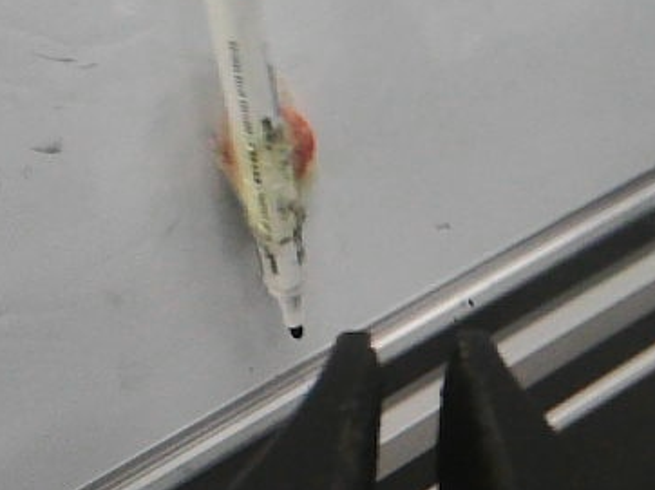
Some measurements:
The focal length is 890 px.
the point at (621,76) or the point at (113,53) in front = point at (113,53)
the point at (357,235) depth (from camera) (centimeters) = 31.9
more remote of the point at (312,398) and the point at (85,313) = point at (85,313)
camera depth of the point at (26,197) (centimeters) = 26.7
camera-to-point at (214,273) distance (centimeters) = 30.4
